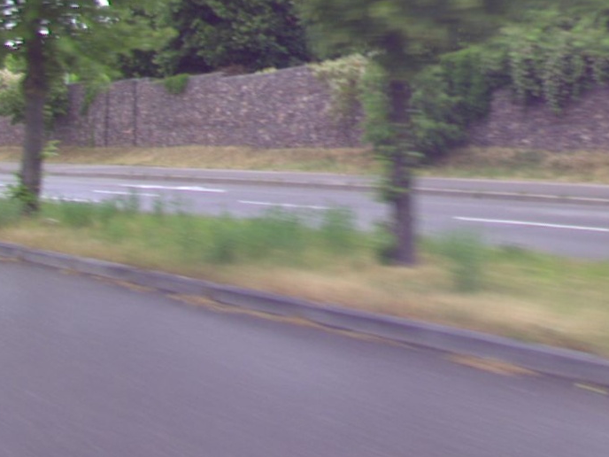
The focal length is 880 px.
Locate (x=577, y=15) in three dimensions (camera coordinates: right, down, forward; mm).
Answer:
(2249, -1697, 6958)

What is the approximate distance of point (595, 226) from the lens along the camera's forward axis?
12901 millimetres

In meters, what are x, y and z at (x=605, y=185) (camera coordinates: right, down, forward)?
(6.90, -0.88, 19.65)

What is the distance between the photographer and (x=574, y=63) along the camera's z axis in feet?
72.9

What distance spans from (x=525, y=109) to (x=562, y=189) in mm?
5844

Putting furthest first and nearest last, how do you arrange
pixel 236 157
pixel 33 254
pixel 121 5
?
1. pixel 236 157
2. pixel 121 5
3. pixel 33 254

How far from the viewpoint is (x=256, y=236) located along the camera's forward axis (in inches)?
389

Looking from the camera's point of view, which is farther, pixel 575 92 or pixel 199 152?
pixel 199 152

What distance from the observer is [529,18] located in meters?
7.21

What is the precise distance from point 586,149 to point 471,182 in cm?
345

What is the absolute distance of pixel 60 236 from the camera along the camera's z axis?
12134mm

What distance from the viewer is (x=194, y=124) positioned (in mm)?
36816

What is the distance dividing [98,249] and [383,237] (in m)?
3.24

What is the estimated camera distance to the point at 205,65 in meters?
37.7

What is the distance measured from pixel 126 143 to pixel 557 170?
2300 cm

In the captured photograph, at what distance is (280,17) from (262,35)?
4.54 feet

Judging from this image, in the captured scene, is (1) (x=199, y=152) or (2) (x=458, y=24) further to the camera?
(1) (x=199, y=152)

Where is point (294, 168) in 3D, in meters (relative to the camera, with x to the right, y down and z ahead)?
(-0.29, -1.93, 29.97)

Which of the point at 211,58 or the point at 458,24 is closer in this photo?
the point at 458,24

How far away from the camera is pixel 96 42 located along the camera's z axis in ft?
45.1

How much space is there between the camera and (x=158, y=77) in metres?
44.9

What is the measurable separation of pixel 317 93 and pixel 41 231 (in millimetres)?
19446

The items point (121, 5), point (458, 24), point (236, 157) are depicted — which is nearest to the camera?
point (458, 24)
